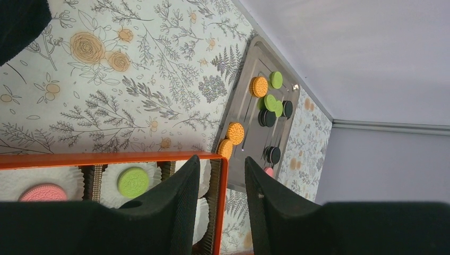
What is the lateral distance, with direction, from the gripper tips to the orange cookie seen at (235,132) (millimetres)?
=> I'd say 21 mm right.
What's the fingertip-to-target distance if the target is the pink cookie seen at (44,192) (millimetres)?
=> Roughly 240 mm.
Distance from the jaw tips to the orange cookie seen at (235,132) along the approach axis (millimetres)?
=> Approximately 227 mm.
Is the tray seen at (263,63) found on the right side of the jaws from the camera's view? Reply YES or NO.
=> YES
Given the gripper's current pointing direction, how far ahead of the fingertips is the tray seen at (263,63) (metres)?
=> 0.392 m ahead.
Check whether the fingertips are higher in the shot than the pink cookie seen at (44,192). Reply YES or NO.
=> YES.
